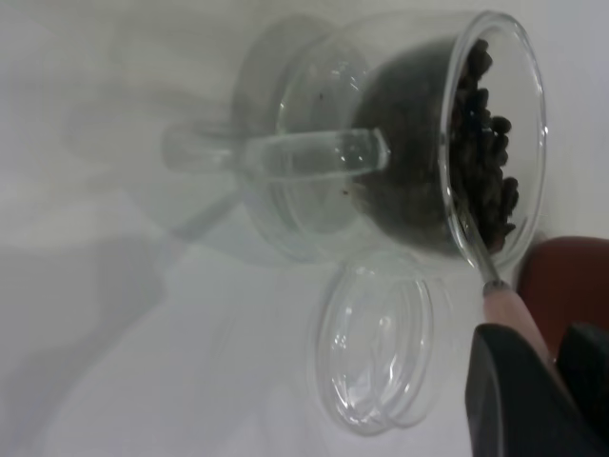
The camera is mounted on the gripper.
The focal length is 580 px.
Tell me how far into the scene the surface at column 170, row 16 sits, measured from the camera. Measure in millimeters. Estimated at 192 millimetres.
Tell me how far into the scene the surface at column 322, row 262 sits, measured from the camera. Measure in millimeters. Estimated at 257 millimetres.
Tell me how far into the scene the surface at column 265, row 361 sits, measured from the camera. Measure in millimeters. Estimated at 235 millimetres.
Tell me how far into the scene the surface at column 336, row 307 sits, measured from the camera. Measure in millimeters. Estimated at 267 millimetres.
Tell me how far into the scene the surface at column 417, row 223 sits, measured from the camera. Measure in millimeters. Estimated at 188 millimetres.
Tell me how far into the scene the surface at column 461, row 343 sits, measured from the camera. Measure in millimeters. Estimated at 369 millimetres.
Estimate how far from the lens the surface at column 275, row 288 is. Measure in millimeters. 236 millimetres from the camera.
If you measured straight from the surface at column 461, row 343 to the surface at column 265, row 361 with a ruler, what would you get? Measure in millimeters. They're about 176 millimetres apart.
